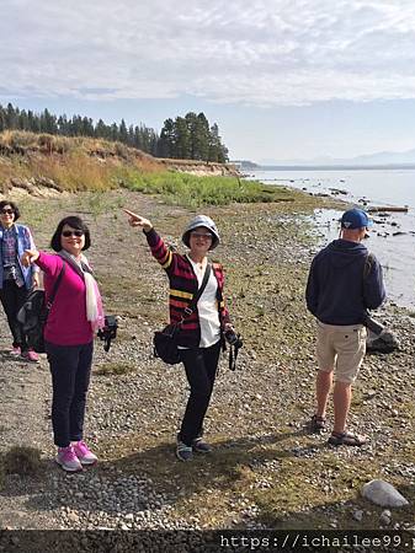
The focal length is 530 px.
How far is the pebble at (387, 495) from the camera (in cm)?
444.9
